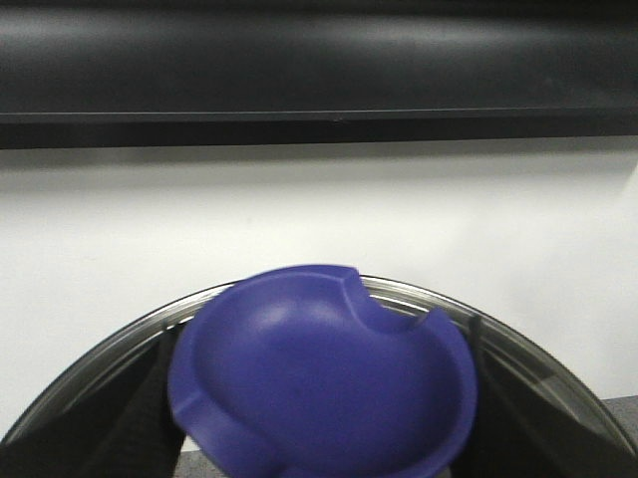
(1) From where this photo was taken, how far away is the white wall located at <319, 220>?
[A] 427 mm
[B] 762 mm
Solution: A
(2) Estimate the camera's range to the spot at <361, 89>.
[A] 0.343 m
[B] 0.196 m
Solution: A
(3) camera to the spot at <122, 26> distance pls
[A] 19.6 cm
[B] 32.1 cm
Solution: B
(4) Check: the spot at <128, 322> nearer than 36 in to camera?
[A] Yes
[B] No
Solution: A
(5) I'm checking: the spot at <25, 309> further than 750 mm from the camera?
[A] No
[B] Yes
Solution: A
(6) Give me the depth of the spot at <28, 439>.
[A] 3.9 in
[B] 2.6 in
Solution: B
